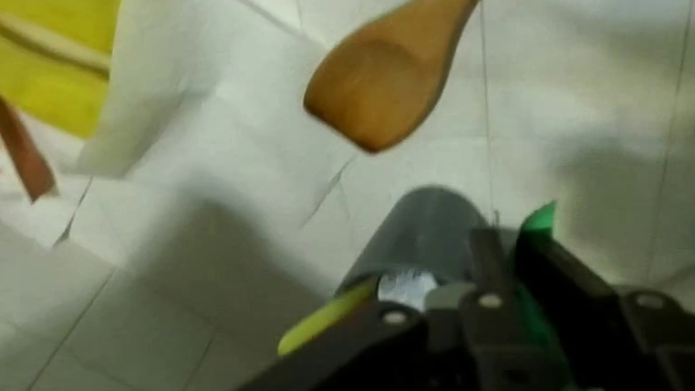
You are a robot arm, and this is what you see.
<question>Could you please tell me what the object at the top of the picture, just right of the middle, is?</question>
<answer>It appears to be a wooden spoon or spatula.</answer>
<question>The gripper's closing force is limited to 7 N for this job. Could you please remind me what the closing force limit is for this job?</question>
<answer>The closing force limit is 7 N.</answer>
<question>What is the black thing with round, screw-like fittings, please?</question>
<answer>The robot's gripper.</answer>
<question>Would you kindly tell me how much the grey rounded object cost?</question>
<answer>I'm sorry, but I can't tell its price from a photo.</answer>
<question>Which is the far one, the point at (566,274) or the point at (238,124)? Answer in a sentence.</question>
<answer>In this photo, of the point at (566,274) and the point at (238,124), the more distant one is the point at (238,124).</answer>
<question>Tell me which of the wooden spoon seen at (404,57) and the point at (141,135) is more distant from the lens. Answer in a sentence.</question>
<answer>Measured from the camera, the farther of the wooden spoon seen at (404,57) and the point at (141,135) is the point at (141,135).</answer>
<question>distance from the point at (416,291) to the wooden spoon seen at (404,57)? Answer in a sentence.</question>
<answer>The distance separating the point at (416,291) and the wooden spoon seen at (404,57) is roughly 13.4 centimetres.</answer>
